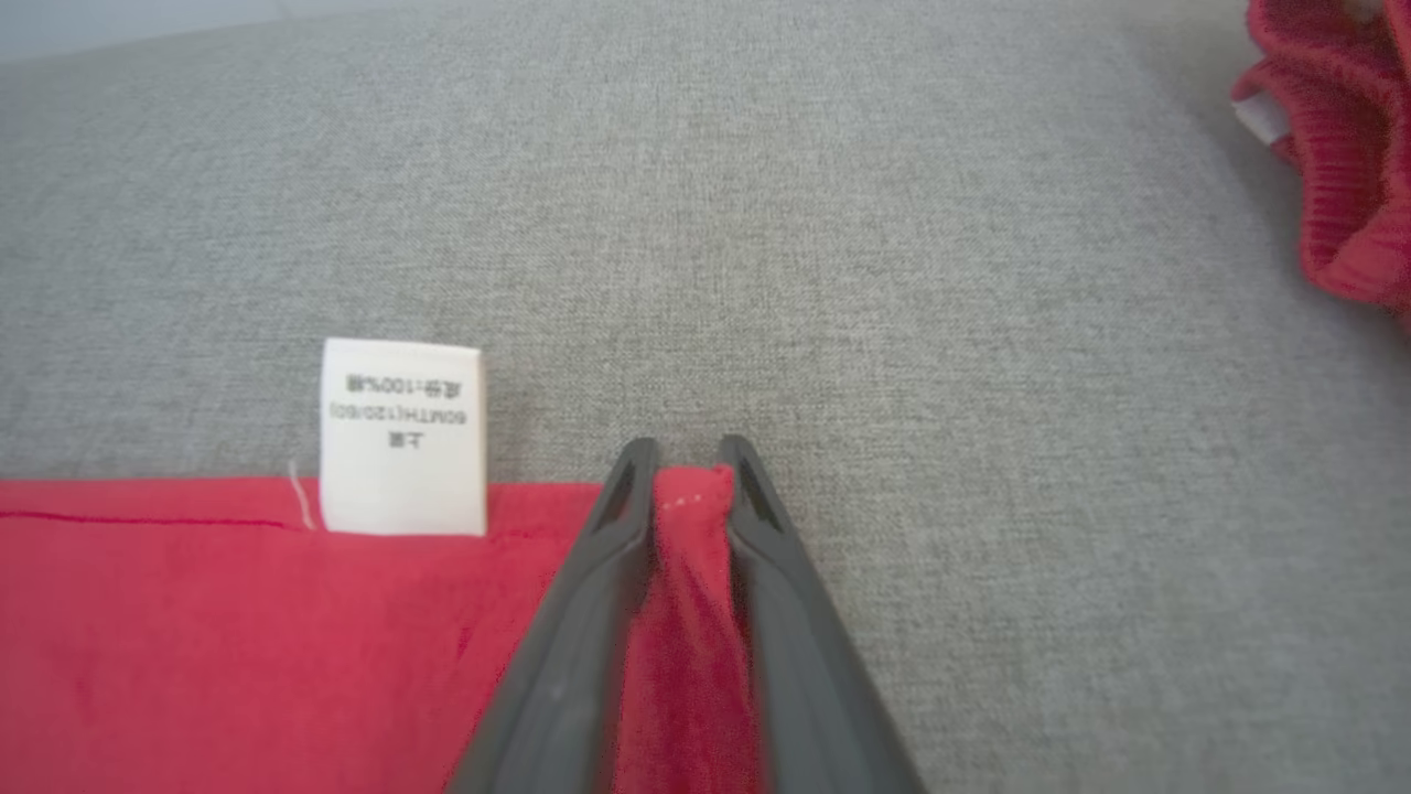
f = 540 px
Q: To put the white label at the red garment seen at (247, 654), which way in the frame must it move? Answer with up or down.
A: Down.
Q: Is the white label more than 1.1cm in width? (Y/N)
A: Y.
Q: Which horizontal direction should the red garment seen at (247, 654) be moved so that it is in the centre of the image, not off to one side?
A: Right.
Q: hey, quick one: which side does the white label need to scoot toward to be centred horizontally in the picture?
A: Right.
